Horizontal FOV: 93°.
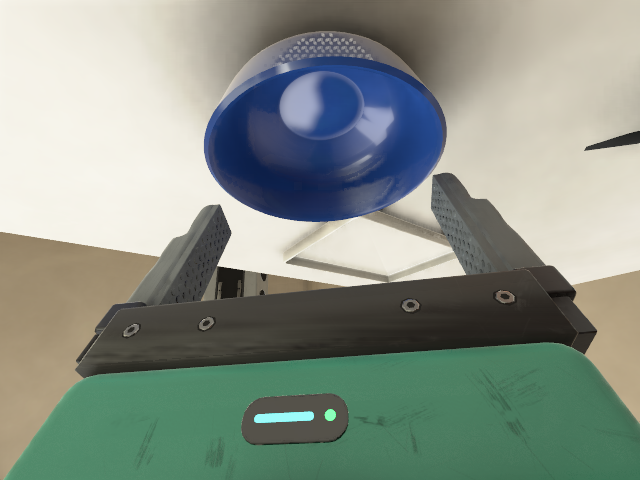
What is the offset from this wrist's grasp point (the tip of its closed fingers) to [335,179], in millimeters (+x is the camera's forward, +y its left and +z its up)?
(32, -7, 21)

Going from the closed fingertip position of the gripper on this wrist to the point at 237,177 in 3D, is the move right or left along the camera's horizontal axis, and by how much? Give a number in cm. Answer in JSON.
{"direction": "left", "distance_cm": 4.7}

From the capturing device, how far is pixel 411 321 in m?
0.067

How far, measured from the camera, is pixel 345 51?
0.100 metres

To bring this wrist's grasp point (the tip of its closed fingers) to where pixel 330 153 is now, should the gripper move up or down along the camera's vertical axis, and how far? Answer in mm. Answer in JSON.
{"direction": "up", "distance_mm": 35}

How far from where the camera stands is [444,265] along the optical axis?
1.417 ft

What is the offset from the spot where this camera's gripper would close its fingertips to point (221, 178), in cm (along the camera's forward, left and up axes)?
(-1.4, 5.1, 1.2)

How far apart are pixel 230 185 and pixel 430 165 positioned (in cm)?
10.1

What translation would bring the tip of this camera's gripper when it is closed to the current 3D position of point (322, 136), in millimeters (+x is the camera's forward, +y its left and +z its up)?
(16, 1, 43)

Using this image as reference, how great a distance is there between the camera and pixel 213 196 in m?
0.243

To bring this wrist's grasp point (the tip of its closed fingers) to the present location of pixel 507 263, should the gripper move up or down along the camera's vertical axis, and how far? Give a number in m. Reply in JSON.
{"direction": "down", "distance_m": 0.026}

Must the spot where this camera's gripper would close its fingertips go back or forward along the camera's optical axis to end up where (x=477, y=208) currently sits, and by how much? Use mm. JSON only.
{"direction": "back", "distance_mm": 44}

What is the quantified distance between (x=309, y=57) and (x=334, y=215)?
106 millimetres

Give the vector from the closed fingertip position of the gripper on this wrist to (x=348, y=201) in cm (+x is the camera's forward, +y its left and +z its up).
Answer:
(2.8, -1.5, 0.6)

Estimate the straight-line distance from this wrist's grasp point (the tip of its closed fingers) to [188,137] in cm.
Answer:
9.6

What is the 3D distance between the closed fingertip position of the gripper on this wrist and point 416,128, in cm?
6.0

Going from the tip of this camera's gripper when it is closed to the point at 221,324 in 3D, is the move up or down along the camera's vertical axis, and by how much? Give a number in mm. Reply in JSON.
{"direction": "down", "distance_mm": 39}

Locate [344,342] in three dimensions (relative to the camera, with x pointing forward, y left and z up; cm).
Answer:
(6.6, -0.5, -2.2)

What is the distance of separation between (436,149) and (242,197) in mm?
101

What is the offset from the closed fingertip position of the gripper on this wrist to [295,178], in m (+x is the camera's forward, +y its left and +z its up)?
(0.029, 0.018, 0.021)
